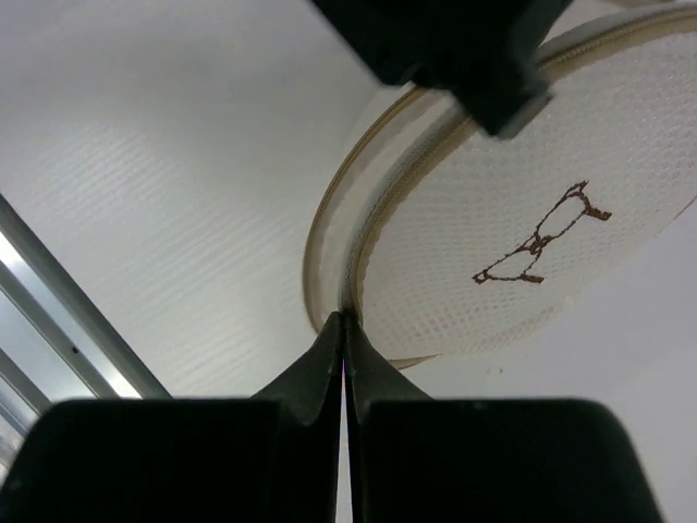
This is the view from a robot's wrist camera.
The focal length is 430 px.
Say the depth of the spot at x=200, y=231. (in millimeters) Around 220 millimeters.
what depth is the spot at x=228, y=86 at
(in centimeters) Roughly 20.7 centimeters from the viewpoint.
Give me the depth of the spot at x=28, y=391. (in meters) Its depth is about 0.223 meters.
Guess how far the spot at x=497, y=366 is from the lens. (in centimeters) Maybe 26.1 centimeters.
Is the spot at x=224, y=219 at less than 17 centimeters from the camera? Nope
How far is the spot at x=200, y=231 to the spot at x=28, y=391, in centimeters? The distance is about 12.6 centimeters.
